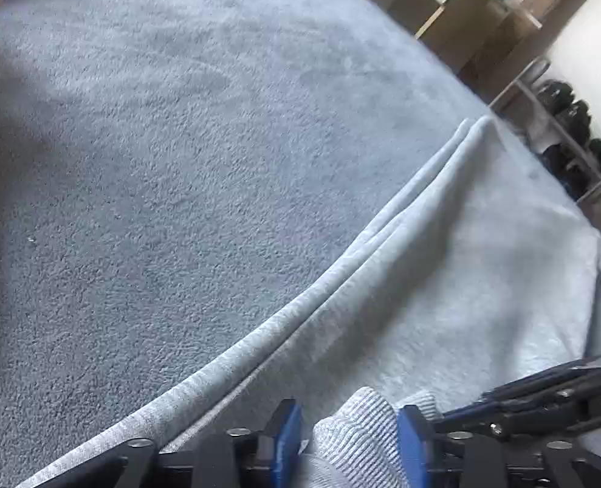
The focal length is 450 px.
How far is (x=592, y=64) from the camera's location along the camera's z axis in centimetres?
133.2

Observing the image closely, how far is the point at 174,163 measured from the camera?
0.841 feet

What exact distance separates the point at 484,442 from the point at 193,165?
0.220 m

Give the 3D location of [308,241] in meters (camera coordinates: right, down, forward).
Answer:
(0.005, -0.001, 0.269)

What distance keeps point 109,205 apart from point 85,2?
0.787 ft

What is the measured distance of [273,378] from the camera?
0.176 m

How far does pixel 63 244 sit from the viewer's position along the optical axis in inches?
7.40

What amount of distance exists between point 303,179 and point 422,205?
8.5cm

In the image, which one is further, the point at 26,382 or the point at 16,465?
the point at 26,382

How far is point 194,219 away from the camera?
0.777ft

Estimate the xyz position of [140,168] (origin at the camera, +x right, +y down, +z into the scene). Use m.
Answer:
(-0.088, -0.043, 0.241)

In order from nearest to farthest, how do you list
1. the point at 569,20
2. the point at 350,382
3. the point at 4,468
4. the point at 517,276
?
the point at 4,468 → the point at 350,382 → the point at 517,276 → the point at 569,20

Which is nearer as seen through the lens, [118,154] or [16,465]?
[16,465]

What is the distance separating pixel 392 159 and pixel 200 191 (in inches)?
8.01

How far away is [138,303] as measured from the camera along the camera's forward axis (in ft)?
0.622

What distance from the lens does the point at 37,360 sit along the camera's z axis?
0.150 meters

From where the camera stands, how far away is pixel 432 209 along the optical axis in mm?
323

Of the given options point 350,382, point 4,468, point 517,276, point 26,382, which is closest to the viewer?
point 4,468

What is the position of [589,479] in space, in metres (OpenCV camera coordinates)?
(0.058, 0.046, 0.070)

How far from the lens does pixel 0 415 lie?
0.129 m

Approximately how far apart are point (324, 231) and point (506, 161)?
1.425ft

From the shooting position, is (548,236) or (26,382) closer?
(26,382)

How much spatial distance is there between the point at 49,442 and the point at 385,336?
173 millimetres
